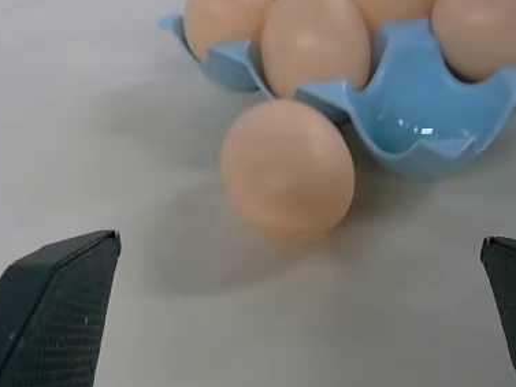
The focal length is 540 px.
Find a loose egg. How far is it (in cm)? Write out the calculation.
Position in the image: (288, 166)
Endpoints: (254, 106), (320, 236)
Size in the image = √((320 − 254)² + (236 − 106)²) = 146 px
Real size ≈ 4.6 cm
Depth = focal length × real size ÷ size in the image = 540 × 4.6 ÷ 146 = 17.0 cm
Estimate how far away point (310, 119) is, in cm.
16.5
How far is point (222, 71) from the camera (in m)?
0.216
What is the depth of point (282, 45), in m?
0.189
